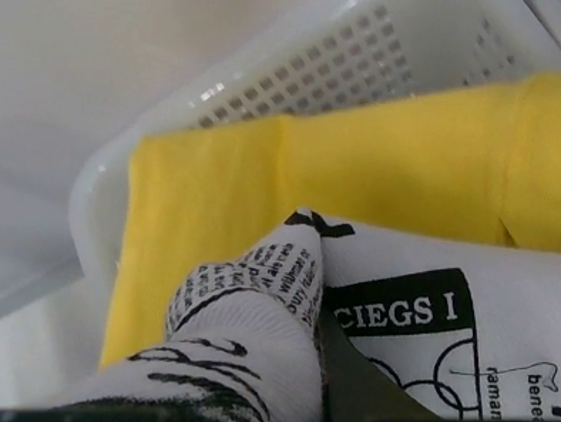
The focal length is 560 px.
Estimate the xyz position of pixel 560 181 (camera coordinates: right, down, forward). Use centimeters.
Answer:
(11.2, -1.2, 21.9)

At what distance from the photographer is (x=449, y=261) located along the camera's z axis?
162 millimetres

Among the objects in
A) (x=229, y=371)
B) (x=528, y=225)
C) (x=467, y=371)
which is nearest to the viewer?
(x=229, y=371)

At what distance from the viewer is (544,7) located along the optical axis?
1.114ft

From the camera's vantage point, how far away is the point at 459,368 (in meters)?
0.14

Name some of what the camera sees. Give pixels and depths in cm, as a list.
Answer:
- black-and-white print trousers [526,324]: 15.1 cm
- white basket [412,10]: 31.2 cm
- yellow trousers [412,167]: 26.5 cm

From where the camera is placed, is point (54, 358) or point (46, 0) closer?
point (46, 0)

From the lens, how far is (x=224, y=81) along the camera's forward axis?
1.082 ft

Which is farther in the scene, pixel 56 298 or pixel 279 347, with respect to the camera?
pixel 56 298

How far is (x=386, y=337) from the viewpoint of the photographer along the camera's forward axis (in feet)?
0.49

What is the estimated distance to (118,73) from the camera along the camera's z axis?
1.008 feet

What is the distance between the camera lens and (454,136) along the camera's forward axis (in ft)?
0.84

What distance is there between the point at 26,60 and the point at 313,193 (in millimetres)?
154

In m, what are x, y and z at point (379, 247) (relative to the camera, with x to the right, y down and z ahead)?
(0.029, 0.011, 0.163)

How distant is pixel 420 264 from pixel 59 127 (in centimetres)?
24.5

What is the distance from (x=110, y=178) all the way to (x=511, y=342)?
0.25 metres

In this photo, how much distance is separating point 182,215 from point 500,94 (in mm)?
163

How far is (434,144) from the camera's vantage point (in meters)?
0.26
